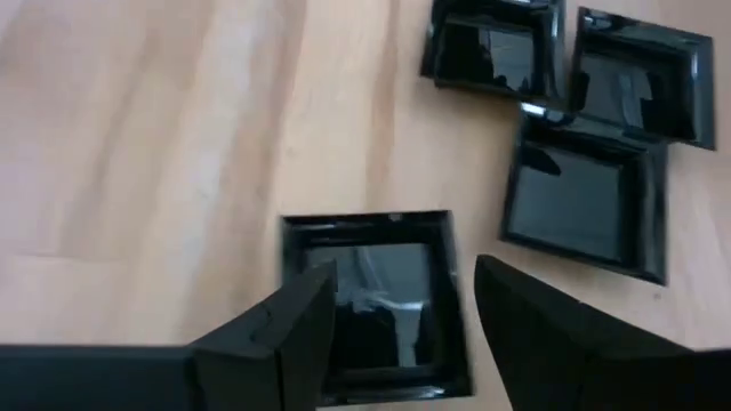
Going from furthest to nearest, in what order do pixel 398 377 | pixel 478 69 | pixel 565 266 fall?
pixel 478 69 > pixel 565 266 > pixel 398 377

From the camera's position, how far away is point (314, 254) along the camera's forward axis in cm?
14.3

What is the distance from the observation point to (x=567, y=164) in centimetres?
15.5

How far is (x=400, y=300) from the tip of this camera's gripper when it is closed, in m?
0.031

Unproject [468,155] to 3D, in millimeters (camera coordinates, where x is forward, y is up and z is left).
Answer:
(165, 23, -45)

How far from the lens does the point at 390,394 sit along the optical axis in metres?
0.125

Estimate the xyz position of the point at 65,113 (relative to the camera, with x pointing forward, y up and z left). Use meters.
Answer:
(0.168, 0.043, 0.138)

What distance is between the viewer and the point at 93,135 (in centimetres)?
16.4

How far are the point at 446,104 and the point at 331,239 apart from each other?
8.5 centimetres

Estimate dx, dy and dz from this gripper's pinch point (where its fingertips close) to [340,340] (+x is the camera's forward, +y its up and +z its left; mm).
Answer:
(20, -28, 20)

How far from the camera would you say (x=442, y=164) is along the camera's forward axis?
0.163 metres

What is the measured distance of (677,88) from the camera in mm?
169

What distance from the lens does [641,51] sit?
0.175 meters

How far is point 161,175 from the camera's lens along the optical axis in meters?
0.158

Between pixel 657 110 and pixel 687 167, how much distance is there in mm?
29

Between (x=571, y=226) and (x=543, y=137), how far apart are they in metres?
0.040

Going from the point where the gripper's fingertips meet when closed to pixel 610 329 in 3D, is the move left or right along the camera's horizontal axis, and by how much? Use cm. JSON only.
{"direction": "right", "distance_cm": 3.1}

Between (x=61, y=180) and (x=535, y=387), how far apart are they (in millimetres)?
190

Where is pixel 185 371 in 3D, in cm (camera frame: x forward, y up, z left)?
(3.5, -1.6, 1.8)

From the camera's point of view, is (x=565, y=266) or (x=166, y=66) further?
(x=166, y=66)

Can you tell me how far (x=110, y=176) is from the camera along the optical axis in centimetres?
15.7

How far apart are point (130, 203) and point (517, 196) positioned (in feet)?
0.522

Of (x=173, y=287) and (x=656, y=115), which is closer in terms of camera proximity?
(x=173, y=287)

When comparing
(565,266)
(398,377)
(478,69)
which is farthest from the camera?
(478,69)

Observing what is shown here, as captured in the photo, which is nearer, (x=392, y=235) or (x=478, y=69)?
(x=392, y=235)

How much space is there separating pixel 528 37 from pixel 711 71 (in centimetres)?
8.2

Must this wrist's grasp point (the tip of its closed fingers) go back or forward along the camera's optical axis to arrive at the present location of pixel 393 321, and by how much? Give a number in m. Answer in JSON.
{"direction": "forward", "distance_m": 0.024}
